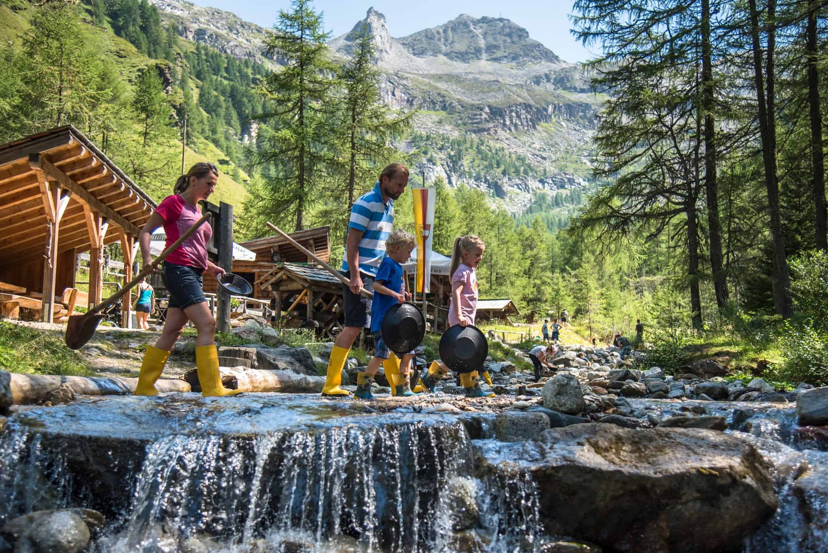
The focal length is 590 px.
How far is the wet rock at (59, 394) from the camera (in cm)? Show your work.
Opposite edges: (44, 403), (74, 391)
Physical span ~ 27.3 cm
Apparent span = sqrt((74 - 44)**2 + (403 - 391)**2) = 32 px
Depth = focal length * physical span / apparent span = 590 * 27.3 / 32 = 503.3 cm
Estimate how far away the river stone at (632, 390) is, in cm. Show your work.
Opposite edges: (620, 389), (647, 389)
Physical span ~ 35.8 cm
Apparent span = 647 - 620 = 27 px
Depth = focal length * physical span / apparent span = 590 * 35.8 / 27 = 782.3 cm
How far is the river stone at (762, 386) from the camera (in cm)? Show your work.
Opposite edges: (746, 384), (774, 391)
Physical span ~ 37.9 cm
Apparent span = sqrt((774 - 746)**2 + (391 - 384)**2) = 29 px
Depth = focal length * physical span / apparent span = 590 * 37.9 / 29 = 771.1 cm
